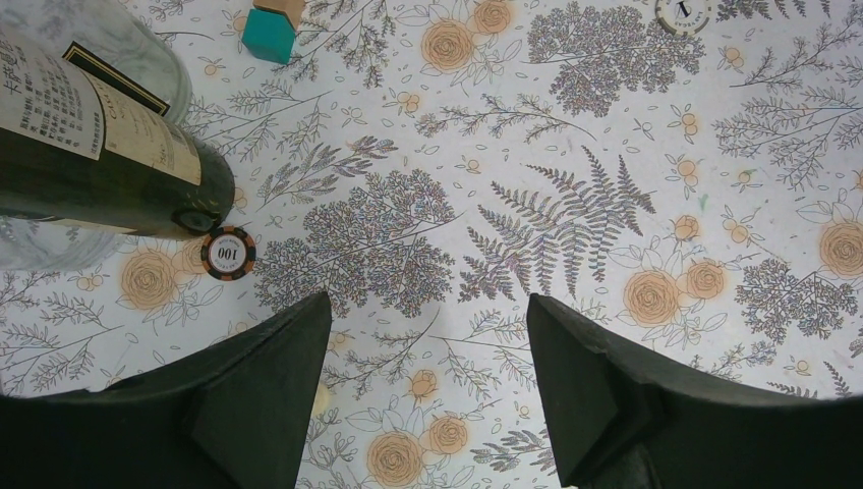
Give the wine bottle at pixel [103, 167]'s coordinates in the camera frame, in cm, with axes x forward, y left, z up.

[19.3, 14.7, 3.6]

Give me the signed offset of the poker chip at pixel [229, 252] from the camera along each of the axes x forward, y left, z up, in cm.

[31.5, 14.8, -0.2]

